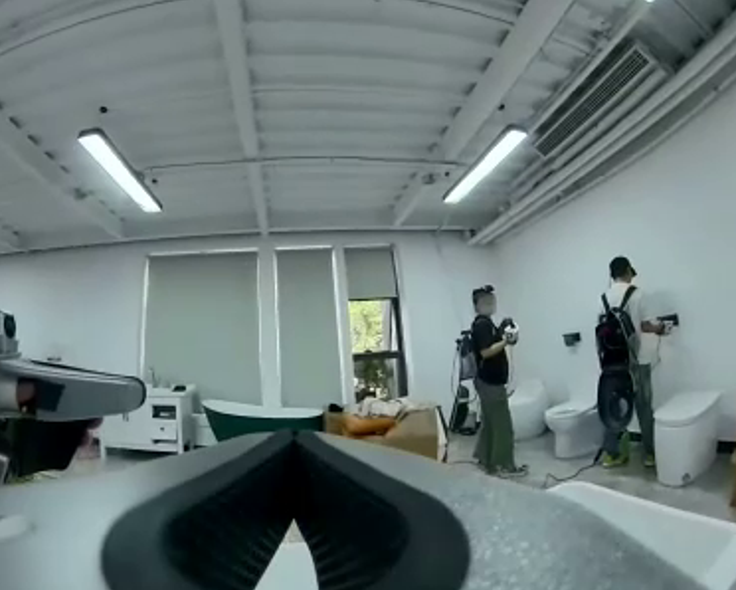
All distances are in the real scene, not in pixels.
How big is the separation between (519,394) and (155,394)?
150.71 inches

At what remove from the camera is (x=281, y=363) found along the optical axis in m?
3.314

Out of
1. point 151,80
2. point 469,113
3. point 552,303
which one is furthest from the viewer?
point 552,303

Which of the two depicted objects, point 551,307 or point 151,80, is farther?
point 551,307

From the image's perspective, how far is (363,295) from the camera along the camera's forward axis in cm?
380.4

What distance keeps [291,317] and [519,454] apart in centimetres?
276.4

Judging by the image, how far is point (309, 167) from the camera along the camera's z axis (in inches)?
100.82

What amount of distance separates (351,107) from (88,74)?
5.784 feet

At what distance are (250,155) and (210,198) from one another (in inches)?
40.45

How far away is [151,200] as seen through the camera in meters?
2.058

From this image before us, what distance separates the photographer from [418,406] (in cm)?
238.3

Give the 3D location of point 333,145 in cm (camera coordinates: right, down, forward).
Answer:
(-24.8, -123.8, 233.4)

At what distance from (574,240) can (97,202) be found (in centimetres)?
497.4

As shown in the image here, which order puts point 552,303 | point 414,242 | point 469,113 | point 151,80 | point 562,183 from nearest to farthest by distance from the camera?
point 151,80 → point 469,113 → point 562,183 → point 552,303 → point 414,242

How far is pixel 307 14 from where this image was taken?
122.0 centimetres

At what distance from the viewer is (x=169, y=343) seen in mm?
3023

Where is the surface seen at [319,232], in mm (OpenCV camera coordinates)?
(-598, -795, 3733)

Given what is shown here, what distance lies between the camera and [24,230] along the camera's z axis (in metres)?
2.295

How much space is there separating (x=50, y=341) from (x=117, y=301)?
1.146 meters

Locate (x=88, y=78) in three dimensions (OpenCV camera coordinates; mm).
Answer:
(-1605, -1362, 1071)

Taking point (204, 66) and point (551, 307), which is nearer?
point (204, 66)

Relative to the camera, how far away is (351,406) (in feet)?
10.153

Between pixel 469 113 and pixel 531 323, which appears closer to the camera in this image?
pixel 469 113
